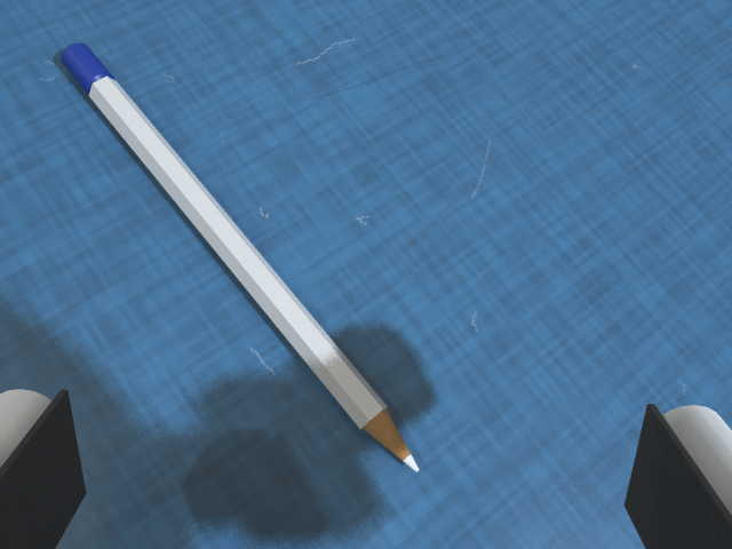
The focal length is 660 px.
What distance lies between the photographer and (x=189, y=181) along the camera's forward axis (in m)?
0.155

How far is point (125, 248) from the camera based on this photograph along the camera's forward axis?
15.4cm

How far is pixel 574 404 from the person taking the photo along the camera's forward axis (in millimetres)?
156

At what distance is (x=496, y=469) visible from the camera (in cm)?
14.7

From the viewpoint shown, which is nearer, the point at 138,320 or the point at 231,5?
the point at 138,320

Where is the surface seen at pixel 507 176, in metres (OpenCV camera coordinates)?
(0.038, -0.026, 0.177)

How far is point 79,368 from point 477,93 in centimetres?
12.5

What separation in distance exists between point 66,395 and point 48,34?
0.119 metres

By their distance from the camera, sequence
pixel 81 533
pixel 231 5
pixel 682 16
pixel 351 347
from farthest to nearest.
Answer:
1. pixel 682 16
2. pixel 231 5
3. pixel 351 347
4. pixel 81 533

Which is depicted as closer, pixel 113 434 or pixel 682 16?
pixel 113 434

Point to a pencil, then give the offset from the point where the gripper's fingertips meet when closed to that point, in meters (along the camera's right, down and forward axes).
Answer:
(237, 252), offset (-0.028, -0.032, 0.050)

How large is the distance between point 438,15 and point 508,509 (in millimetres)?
138

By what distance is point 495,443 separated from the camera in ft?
0.491

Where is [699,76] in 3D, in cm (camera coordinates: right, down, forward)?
(10.1, -6.0, 20.1)

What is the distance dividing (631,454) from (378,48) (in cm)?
12.5

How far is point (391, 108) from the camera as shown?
0.181 meters

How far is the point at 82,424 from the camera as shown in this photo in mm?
139

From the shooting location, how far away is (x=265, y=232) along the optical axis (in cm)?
16.1
